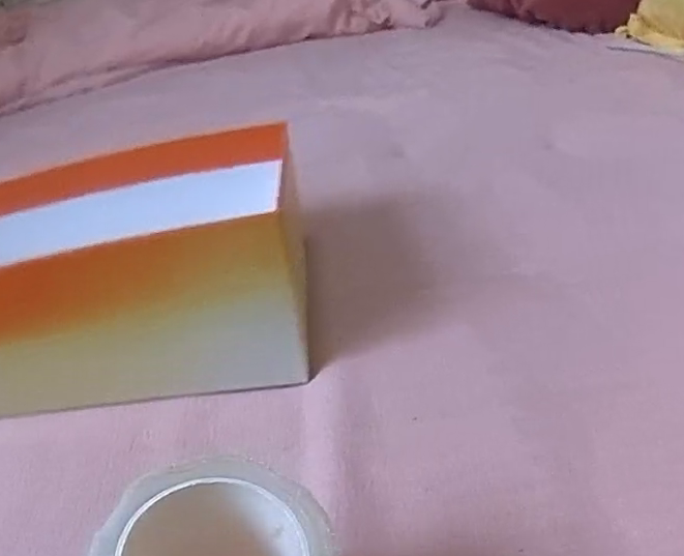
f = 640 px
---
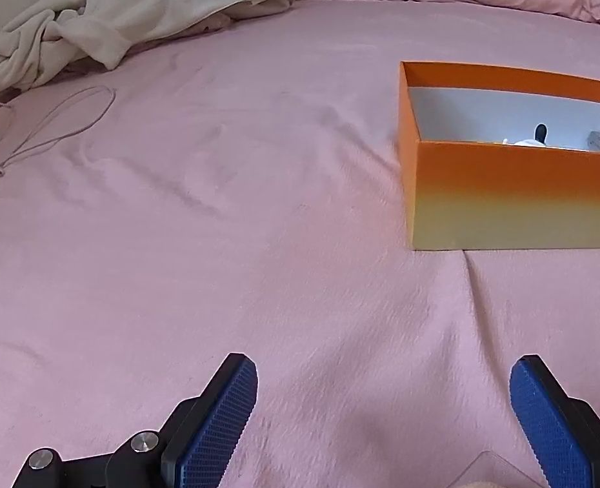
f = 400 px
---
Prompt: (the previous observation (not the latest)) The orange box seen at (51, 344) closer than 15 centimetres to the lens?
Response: No

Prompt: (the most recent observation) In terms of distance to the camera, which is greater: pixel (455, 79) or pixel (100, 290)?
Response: Pixel (455, 79)

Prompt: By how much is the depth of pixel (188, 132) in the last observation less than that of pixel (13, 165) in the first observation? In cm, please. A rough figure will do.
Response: 24 centimetres

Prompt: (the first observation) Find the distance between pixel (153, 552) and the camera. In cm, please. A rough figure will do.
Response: Approx. 10 centimetres

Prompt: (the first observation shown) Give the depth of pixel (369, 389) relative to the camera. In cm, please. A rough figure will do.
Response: Approx. 21 centimetres

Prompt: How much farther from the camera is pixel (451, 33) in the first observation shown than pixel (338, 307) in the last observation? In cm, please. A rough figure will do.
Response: 67 centimetres

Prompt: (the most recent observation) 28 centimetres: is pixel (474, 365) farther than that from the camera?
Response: No

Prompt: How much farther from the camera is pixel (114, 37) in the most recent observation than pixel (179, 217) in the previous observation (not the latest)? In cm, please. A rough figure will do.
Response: 30 centimetres

